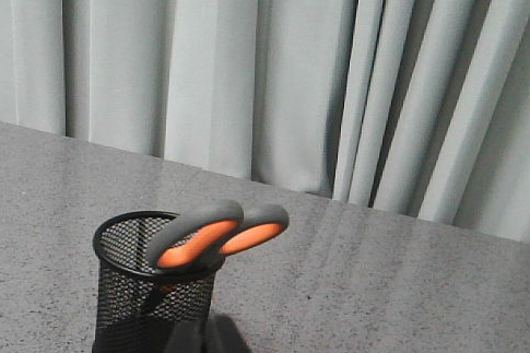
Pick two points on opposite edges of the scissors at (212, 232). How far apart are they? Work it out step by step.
Actual span ≈ 8.0 cm
Edge pixels: (148, 262), (276, 204)
Span in the image = sqrt((276 - 148)^2 + (262 - 204)^2) = 141 px
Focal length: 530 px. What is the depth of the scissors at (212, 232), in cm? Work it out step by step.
Distance = focal length * actual span / span in the image = 530 * 8.0 / 141 = 30.1 cm
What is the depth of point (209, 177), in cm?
73.0
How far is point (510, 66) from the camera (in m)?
0.651
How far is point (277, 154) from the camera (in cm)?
76.9
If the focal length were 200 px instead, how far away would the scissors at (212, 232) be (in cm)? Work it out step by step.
Distance = focal length * actual span / span in the image = 200 * 8.0 / 141 = 11.3 cm
